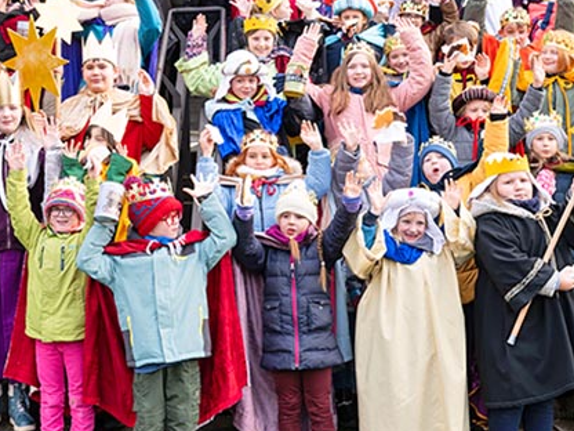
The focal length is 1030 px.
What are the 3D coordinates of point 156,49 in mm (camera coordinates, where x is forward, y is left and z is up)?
(7404, 950, 1213)

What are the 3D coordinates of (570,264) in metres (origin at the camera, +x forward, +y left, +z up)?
(5.33, -1.40, -0.24)

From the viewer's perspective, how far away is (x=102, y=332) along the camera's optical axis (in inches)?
202

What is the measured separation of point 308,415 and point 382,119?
5.48ft

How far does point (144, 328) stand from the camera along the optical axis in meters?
4.81

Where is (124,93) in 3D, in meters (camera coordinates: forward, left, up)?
(5.77, 0.92, 0.69)

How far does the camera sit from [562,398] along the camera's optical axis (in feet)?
19.1

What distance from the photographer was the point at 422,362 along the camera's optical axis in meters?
5.14

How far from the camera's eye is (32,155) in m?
5.42

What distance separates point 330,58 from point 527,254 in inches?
95.4

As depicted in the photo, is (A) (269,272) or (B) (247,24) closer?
(A) (269,272)

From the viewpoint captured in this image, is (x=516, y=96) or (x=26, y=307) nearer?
(x=26, y=307)

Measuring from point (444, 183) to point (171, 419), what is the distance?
2.07 metres

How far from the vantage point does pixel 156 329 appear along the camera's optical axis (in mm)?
4804

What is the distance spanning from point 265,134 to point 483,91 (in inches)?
63.2

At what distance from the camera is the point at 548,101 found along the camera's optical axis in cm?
667

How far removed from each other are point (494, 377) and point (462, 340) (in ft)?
0.76

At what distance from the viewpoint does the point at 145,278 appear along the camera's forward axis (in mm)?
4832

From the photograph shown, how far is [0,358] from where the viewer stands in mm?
5351

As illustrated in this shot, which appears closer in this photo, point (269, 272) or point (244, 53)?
point (269, 272)

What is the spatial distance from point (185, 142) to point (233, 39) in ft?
4.55
